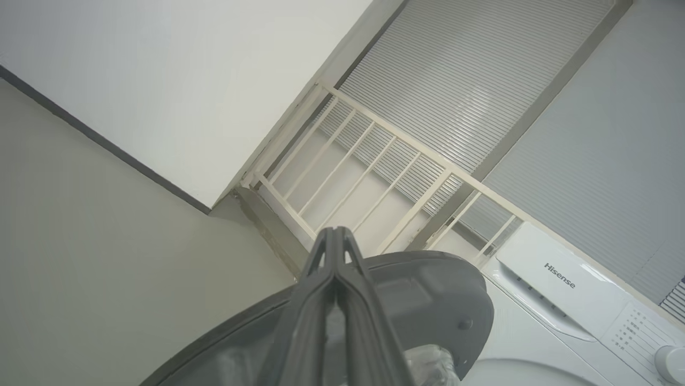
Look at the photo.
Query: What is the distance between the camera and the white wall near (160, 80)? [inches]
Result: 45.5 inches
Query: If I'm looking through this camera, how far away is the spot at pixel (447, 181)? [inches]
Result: 52.6 inches
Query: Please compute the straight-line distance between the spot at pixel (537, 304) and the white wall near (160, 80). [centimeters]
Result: 151.1 centimeters
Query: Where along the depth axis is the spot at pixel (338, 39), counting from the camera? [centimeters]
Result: 116.1 centimeters
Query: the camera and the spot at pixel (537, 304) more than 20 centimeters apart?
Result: yes
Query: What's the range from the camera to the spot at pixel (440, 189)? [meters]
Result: 1.342 meters
